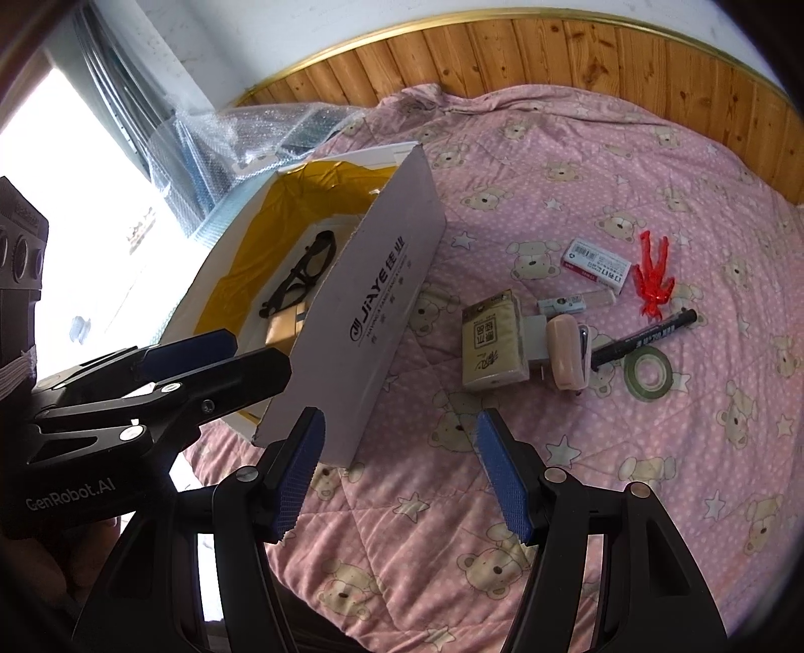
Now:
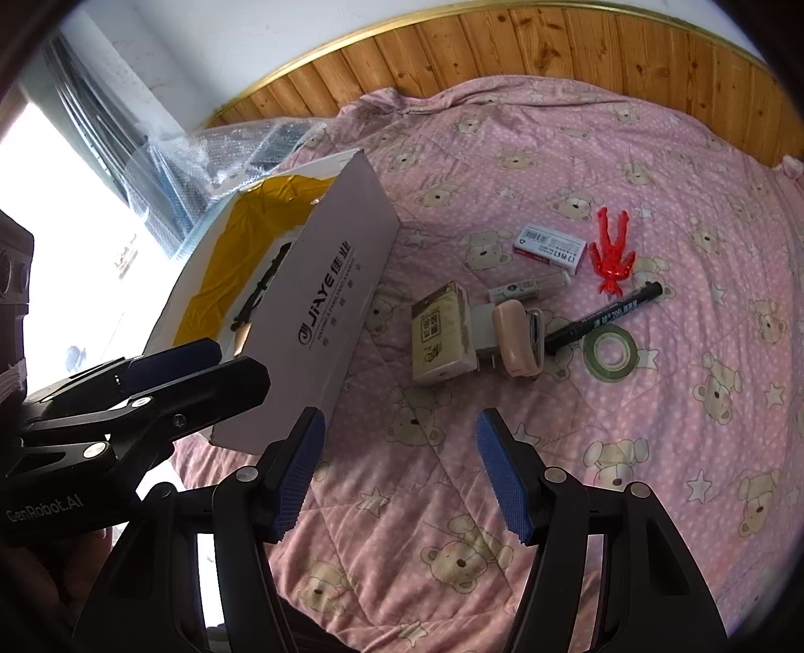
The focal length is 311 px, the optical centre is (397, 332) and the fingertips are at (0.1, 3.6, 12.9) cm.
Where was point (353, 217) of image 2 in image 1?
[409, 211]
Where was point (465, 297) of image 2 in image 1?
[519, 306]
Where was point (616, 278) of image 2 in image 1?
[657, 301]
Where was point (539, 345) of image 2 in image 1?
[586, 360]
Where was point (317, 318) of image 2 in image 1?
[368, 314]
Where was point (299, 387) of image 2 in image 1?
[345, 385]
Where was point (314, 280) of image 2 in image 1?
[369, 274]
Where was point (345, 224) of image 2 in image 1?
[402, 219]
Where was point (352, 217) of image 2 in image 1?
[408, 211]
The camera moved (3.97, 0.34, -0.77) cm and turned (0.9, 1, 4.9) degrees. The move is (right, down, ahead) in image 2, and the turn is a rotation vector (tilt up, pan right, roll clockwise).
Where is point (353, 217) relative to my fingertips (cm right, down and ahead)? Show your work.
Same point in image 1: (409, 211)
Lens distortion: too large to triangulate
Depth by eye ≈ 28.4 cm
Right of the camera ≈ -4.3 cm
Down from the camera ≈ -11.2 cm
From the fingertips = (right, down, depth) − fingertips = (-4.3, -11.2, 28.4) − (0.1, 3.6, 12.9) = (-4.4, -14.8, 15.5) cm
Would closing now pinch that exact spot? no
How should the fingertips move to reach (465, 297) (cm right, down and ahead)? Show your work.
Same point in image 1: (519, 306)
Lens distortion: too large to triangulate
Depth by eye ≈ 26.0 cm
Right of the camera = (x − centre x) × depth / focal length = (465 − 397) × 26.0 / 311 = 5.7 cm
Down from the camera = (y − centre y) × depth / focal length = (297 − 332) × 26.0 / 311 = -2.9 cm
From the fingertips = (right, down, depth) − fingertips = (5.7, -2.9, 26.0) − (0.1, 3.6, 12.9) = (5.6, -6.5, 13.1) cm
Would closing now pinch that exact spot? no
